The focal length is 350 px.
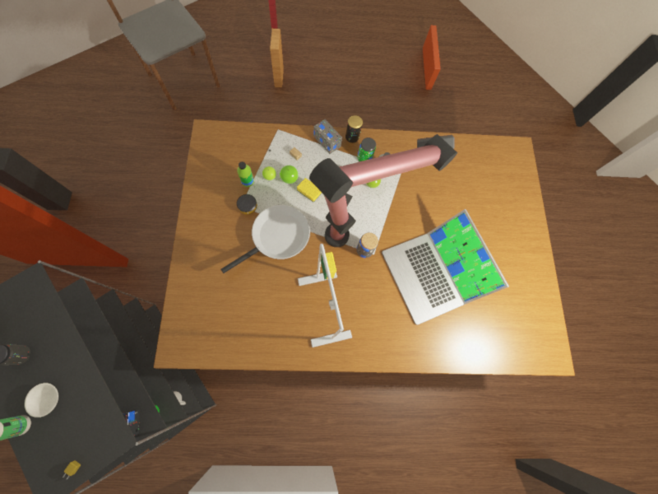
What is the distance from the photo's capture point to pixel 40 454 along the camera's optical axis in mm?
1086

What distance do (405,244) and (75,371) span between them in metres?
1.29

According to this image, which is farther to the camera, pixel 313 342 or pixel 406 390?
pixel 406 390

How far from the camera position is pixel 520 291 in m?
1.50

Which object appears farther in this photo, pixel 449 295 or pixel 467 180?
pixel 467 180

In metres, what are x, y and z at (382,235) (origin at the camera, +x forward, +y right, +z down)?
(1.538, 0.232, -0.048)

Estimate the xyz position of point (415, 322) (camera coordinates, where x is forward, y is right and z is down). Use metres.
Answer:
(1.419, 0.350, 0.303)

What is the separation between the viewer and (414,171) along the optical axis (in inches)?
64.79

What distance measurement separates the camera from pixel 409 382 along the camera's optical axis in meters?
2.18

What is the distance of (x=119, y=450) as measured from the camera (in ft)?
3.62

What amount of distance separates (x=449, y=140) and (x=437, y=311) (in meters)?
0.67

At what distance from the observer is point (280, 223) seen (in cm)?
152.1

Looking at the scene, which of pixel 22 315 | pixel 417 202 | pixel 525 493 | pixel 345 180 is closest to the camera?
pixel 345 180

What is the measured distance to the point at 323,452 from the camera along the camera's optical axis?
2.04 meters

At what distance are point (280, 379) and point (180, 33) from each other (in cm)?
232.5

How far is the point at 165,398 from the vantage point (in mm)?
1609

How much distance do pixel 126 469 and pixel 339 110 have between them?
8.936 ft
